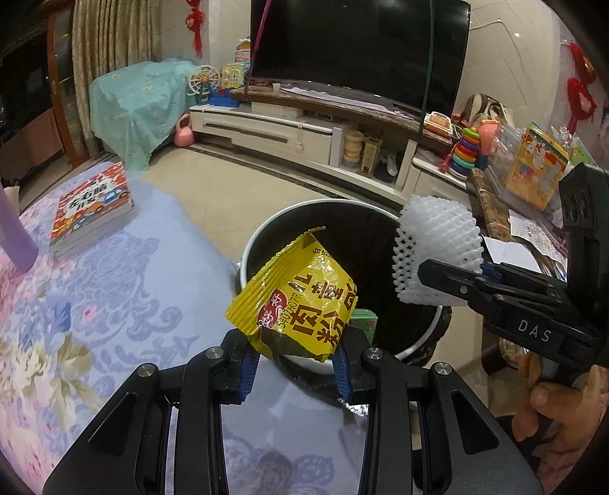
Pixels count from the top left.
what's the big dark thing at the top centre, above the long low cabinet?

a flat-screen TV

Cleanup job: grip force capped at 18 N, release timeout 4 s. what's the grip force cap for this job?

The grip force is capped at 18 N.

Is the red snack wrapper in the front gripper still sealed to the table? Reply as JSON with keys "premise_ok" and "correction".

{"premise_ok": false, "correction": "The wrapper is mainly yellow, and it's held up between the gripper jaws, not attached to the table."}

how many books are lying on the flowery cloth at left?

one

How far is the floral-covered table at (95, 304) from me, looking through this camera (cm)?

Looks like 18.8 cm.

